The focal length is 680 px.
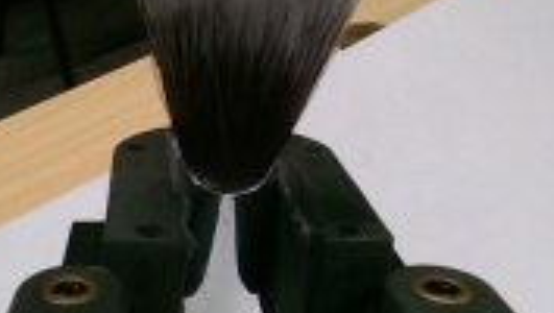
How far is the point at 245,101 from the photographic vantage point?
0.08m

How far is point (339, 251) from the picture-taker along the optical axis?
0.261ft

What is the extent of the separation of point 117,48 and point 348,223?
1.55 meters

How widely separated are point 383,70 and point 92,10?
137.8 centimetres

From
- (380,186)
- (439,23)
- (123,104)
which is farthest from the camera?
(439,23)

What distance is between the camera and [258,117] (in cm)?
7.8

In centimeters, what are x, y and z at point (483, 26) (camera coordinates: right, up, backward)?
(13.7, 8.8, -49.2)

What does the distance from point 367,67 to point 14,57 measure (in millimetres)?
1281

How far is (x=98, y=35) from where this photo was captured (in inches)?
62.86

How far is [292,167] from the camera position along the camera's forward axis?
3.85 inches

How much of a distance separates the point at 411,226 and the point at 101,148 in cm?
18.5

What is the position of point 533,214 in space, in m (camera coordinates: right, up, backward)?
(0.128, -0.030, -0.366)

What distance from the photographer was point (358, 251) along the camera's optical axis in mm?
80

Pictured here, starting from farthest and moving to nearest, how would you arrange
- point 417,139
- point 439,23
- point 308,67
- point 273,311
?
1. point 439,23
2. point 417,139
3. point 273,311
4. point 308,67

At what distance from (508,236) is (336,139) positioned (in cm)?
10.3

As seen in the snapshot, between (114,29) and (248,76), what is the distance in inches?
64.02

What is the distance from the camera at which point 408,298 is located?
7.4 centimetres

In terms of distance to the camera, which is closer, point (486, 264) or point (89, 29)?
point (486, 264)

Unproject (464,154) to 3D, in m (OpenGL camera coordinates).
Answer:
(0.102, 0.000, -0.395)

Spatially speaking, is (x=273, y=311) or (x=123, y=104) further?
(x=123, y=104)

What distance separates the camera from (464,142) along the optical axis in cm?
40.3

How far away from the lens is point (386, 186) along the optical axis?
1.218 ft

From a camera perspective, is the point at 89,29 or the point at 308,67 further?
the point at 89,29
